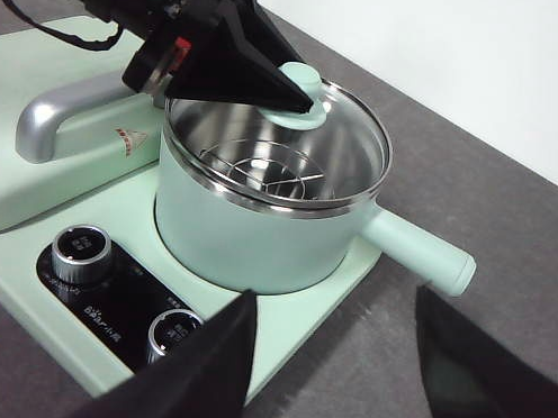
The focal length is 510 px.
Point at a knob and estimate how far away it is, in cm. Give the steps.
Position in the image: (82, 246)
Opposite edges: (81, 225), (81, 283)
Apparent size = 283 - 225 = 58 px
Physical size ~ 3.6 cm
Distance = focal length * physical size / apparent size = 510 * 3.6 / 58 = 31.7 cm
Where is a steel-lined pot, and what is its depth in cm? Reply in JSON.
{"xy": [264, 202], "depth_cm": 29.6}
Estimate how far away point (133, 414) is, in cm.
7.2
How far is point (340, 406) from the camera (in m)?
0.367
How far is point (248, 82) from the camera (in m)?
0.300
